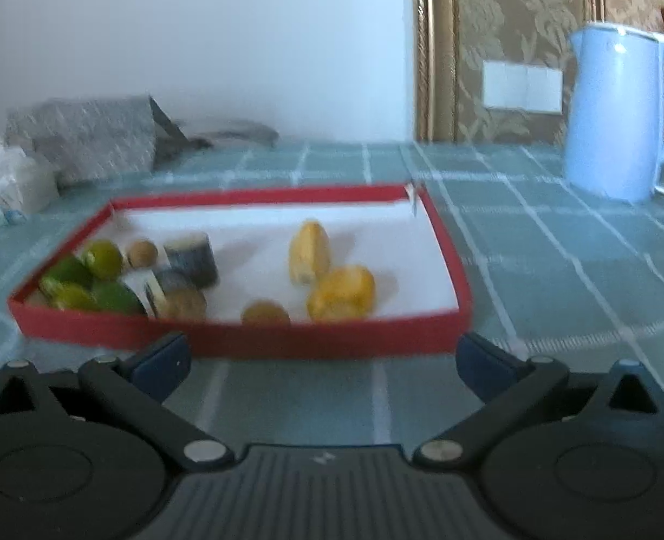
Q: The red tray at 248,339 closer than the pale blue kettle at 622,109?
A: Yes
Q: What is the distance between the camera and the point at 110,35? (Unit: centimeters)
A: 69.6 centimeters
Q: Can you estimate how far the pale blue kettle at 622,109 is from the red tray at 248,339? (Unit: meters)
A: 0.523 meters
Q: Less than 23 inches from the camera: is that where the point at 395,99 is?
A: No
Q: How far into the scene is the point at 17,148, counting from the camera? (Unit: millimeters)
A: 415 millimeters
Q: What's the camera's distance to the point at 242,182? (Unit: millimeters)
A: 502 millimeters
